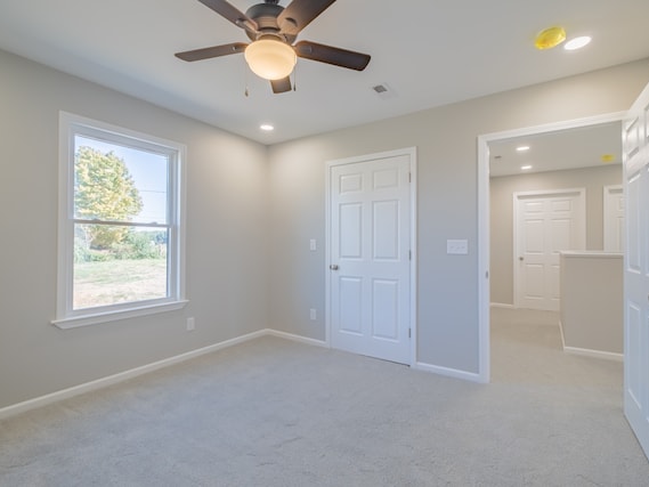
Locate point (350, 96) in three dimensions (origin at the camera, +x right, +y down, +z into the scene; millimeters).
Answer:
(237, -1305, 2929)

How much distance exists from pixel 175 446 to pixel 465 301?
2450 mm

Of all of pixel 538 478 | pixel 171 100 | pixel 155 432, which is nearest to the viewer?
pixel 538 478

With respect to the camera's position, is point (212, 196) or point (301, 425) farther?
point (212, 196)

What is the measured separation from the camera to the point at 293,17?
1514 millimetres

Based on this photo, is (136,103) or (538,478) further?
(136,103)

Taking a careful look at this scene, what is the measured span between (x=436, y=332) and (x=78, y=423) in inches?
112

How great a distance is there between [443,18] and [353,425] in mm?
2583

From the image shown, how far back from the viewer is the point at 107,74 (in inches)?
104

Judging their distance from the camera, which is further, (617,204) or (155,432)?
(617,204)

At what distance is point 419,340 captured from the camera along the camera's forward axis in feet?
10.4

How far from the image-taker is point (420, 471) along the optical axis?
173 cm

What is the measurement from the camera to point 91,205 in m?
2.85

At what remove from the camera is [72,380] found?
105 inches

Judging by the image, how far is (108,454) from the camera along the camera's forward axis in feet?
6.36

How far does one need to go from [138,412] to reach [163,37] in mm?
2549

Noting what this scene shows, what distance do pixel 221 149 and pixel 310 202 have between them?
1.17 meters

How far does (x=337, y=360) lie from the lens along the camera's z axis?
340cm

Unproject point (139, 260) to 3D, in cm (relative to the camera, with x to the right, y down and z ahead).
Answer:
(-174, 16, 319)

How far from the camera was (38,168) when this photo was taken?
2.52 metres

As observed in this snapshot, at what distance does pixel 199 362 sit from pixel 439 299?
247 cm

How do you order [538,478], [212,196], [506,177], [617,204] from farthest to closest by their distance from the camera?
[506,177] > [617,204] > [212,196] > [538,478]

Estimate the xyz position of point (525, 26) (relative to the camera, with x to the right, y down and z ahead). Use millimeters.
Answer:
(1207, -1301, 1939)
